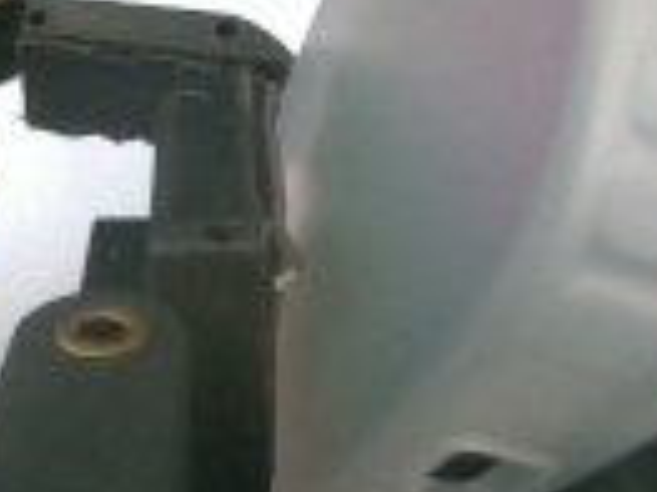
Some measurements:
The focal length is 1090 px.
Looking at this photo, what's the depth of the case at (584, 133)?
That's 5.2 centimetres.
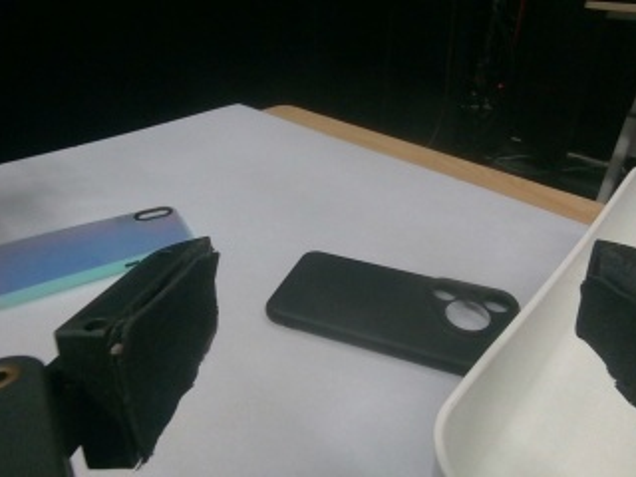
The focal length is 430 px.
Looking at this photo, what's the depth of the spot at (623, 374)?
That's 7.7 centimetres.
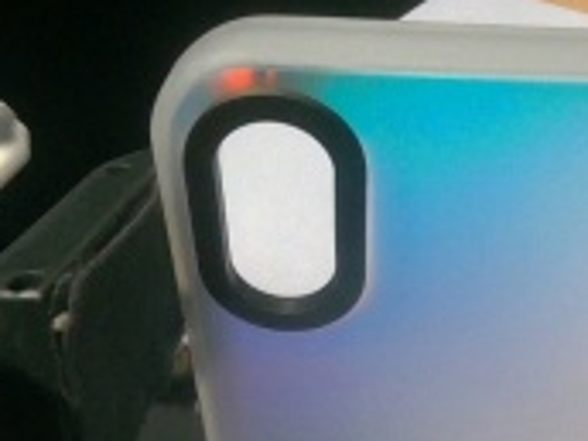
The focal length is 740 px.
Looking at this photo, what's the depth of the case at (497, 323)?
That's 8.4 centimetres.
